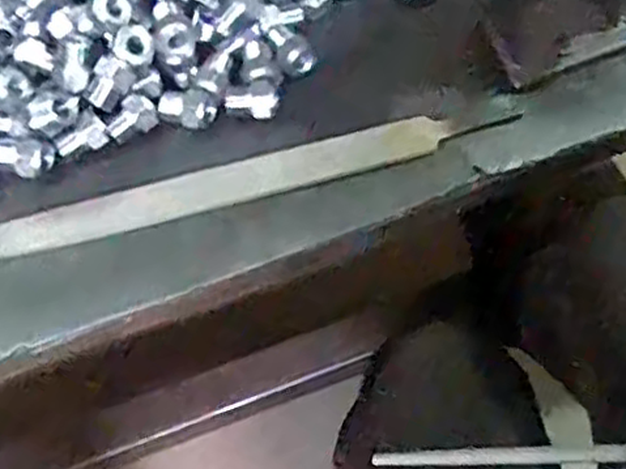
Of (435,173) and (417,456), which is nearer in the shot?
(417,456)

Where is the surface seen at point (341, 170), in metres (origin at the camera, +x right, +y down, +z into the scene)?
(0.016, -0.036, 0.454)

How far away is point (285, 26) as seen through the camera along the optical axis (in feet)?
1.622

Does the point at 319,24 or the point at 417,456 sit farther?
the point at 319,24

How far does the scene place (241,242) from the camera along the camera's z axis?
0.456 meters

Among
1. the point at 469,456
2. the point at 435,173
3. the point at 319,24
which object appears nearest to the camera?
the point at 469,456

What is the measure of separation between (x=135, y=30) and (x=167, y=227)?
11.4 centimetres

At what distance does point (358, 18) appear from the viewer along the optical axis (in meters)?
0.520

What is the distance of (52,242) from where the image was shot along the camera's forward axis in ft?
1.477

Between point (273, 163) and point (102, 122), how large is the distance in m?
0.100

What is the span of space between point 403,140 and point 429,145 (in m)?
0.015

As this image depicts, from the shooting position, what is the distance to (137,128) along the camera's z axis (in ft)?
1.543

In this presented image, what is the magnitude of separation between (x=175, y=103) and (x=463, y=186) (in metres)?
0.170

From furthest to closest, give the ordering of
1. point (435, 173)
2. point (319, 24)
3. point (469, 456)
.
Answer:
1. point (319, 24)
2. point (435, 173)
3. point (469, 456)

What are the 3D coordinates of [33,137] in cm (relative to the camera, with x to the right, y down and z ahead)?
(-15.6, -5.4, 46.4)

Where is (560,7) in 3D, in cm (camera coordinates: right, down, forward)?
(14.6, -13.4, 47.1)

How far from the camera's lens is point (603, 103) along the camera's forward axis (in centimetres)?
47.0

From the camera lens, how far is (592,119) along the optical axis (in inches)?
18.34

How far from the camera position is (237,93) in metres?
0.470

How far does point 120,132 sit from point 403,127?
159 millimetres

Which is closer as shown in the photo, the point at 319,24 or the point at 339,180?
the point at 339,180

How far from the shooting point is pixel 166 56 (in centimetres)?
46.9

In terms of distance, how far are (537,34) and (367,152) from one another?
4.99 inches
